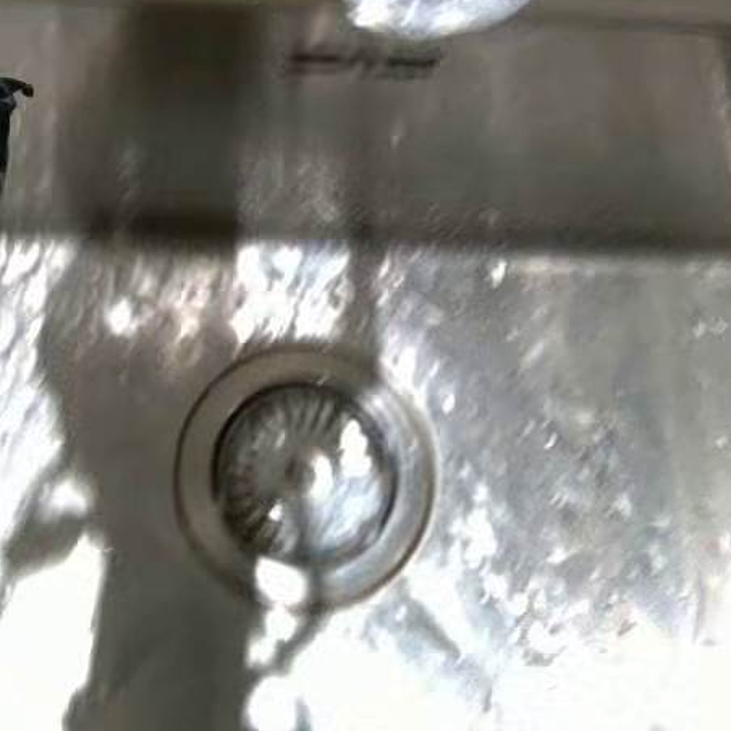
grip width for the drain at [303, 453]: 11.2 cm
the drain at [303, 453] depth: 47.2 cm
